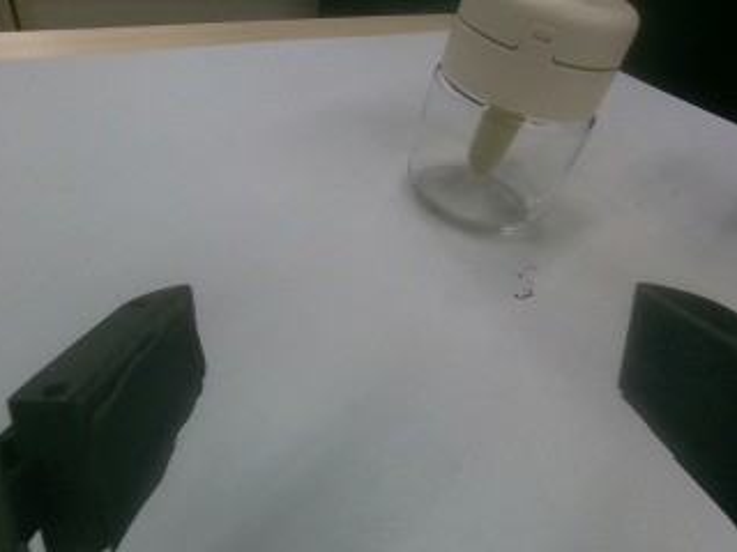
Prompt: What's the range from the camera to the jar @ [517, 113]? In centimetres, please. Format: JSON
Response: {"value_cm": 22.4}

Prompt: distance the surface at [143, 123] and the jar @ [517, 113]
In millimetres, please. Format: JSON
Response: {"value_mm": 205}

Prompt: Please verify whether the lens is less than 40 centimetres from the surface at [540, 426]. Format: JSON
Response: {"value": true}

